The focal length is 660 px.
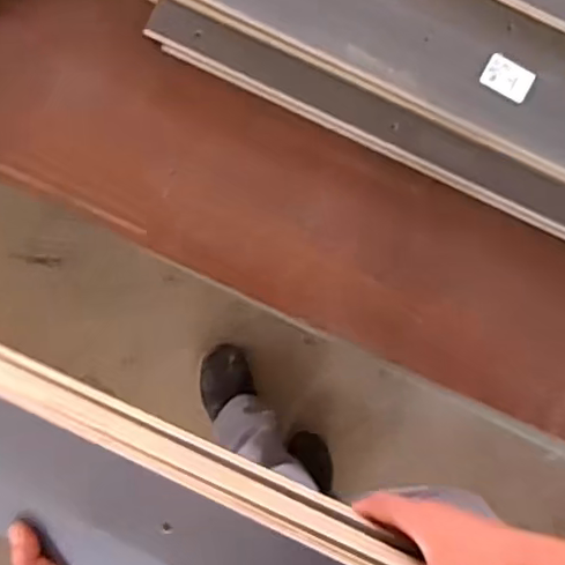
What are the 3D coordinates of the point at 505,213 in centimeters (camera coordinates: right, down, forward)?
(27.5, -8.9, 91.4)

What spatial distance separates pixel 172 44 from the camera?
867 millimetres

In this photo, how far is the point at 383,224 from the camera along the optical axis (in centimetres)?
93.6

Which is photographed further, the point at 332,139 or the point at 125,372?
the point at 125,372

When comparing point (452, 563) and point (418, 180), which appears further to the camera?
point (418, 180)

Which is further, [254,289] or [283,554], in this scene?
[254,289]

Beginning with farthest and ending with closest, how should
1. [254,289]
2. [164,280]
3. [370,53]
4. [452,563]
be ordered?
[164,280], [254,289], [370,53], [452,563]

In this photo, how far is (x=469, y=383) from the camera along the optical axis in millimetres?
971

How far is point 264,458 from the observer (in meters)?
1.014

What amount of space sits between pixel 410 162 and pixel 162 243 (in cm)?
34.5

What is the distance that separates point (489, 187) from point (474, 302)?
0.151 m

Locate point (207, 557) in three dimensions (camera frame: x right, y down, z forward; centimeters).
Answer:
(-5.7, 20.1, 48.4)

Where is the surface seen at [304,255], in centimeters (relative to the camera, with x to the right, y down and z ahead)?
(2.4, -3.8, 94.1)

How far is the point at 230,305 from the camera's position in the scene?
1.236 meters

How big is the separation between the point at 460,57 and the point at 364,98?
0.120 meters

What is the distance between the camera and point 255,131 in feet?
2.962

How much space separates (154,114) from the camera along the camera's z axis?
0.883 metres

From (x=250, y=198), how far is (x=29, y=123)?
1.058ft

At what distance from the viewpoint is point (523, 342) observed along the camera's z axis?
3.115 feet

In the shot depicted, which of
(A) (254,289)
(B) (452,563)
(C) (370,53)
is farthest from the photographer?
(A) (254,289)

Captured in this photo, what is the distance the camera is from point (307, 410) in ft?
4.099

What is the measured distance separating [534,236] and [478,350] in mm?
165

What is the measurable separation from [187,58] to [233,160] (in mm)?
148
